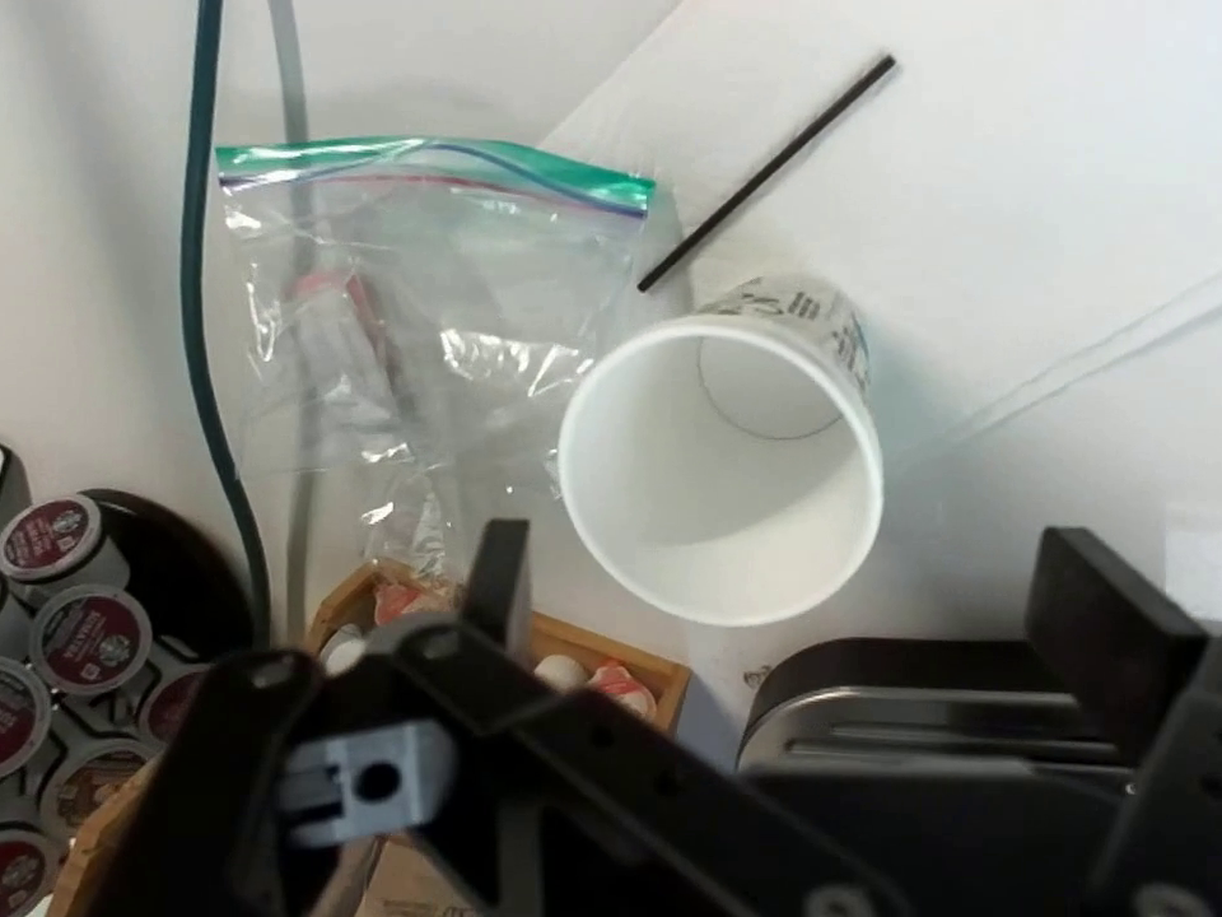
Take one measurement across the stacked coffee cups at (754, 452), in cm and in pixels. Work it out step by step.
Physical size ≈ 8.6 cm
Edges: (559, 480), (878, 435)
Size in the image = √((878 − 559)² + (480 − 435)²) = 322 px
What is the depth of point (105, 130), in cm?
42.5
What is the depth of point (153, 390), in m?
0.483
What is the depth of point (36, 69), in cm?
42.4
